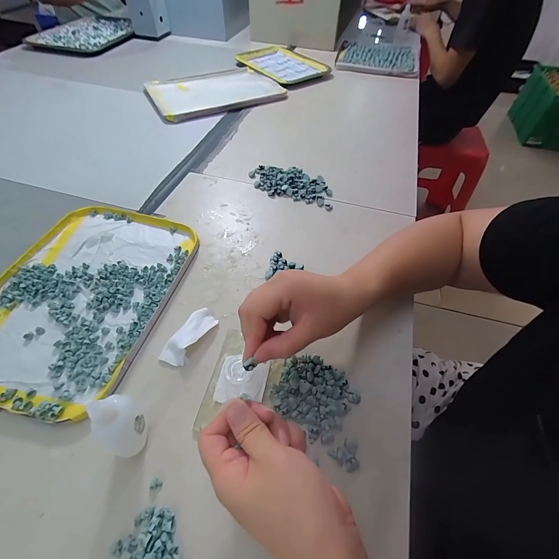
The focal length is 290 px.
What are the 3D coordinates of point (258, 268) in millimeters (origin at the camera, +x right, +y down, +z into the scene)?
(-28, -14, 397)

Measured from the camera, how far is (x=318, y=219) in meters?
0.464

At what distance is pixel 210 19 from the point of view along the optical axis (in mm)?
1007

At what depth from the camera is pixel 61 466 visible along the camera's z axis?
0.252m

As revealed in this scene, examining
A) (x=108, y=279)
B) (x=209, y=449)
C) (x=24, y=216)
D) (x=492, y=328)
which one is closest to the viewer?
(x=209, y=449)

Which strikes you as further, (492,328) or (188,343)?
(492,328)

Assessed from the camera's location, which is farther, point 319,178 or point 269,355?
point 319,178

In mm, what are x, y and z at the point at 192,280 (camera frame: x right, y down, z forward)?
(-114, 1, 382)

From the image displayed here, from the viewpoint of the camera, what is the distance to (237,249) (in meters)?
0.416

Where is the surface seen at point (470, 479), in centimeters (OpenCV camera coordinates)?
(24.5, 25.6, 37.3)

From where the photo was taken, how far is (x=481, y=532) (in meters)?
0.346

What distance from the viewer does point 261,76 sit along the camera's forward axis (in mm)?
803

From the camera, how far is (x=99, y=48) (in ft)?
2.995

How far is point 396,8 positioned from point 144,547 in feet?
6.353

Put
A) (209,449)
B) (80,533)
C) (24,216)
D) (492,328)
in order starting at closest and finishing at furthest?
(209,449), (80,533), (24,216), (492,328)

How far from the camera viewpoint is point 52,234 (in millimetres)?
413

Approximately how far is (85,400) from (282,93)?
0.767m

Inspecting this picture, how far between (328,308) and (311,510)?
136 millimetres

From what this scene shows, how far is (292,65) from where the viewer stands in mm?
865

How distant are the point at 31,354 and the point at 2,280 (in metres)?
0.120

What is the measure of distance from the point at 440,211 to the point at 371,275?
5.723ft

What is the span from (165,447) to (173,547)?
0.071m

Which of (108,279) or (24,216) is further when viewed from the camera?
(24,216)
